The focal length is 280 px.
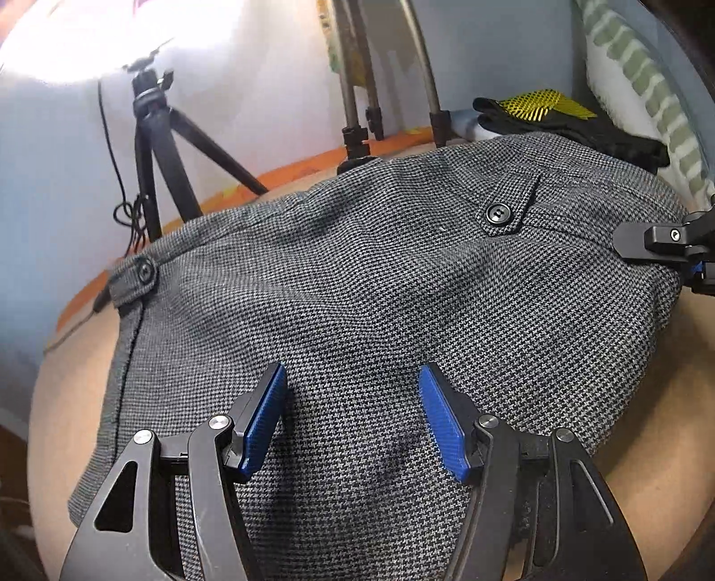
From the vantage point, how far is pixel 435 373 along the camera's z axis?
0.103 m

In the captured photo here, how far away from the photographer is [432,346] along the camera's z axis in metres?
0.123

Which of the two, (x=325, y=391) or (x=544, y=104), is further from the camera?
(x=544, y=104)

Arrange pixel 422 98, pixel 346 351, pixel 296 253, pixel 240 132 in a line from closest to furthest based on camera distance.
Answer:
pixel 346 351, pixel 296 253, pixel 240 132, pixel 422 98

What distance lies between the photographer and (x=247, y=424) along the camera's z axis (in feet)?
0.245

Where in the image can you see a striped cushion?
(635, 67)

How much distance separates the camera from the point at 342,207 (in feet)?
0.573

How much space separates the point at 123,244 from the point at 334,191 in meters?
0.395

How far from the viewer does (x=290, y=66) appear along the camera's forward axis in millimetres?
247

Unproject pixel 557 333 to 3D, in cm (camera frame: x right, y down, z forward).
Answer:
(9.6, 1.8, 10.1)

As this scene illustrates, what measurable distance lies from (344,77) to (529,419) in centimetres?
31.0

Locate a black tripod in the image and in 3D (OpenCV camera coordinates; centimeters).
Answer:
[152, 148], at (-16.0, -11.8, 15.2)

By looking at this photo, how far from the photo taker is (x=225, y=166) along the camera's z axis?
0.239m

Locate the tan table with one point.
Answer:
(662,402)

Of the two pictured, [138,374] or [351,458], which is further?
[138,374]

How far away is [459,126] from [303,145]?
8.53 inches

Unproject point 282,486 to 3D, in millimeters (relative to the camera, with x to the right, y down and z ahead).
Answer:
(-29, 79, 91)

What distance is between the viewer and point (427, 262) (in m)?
0.142

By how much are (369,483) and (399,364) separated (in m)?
0.055

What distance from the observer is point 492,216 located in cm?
15.0
